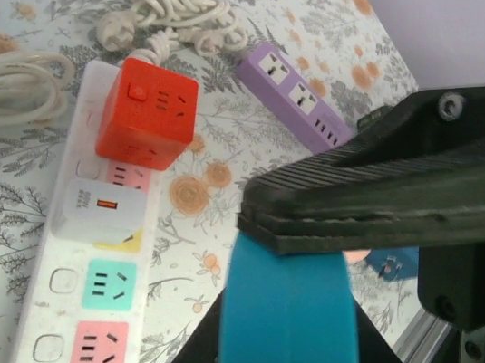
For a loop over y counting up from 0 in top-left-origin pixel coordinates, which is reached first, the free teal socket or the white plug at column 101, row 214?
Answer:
The white plug.
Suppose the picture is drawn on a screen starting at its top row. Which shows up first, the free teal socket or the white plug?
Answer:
The white plug.
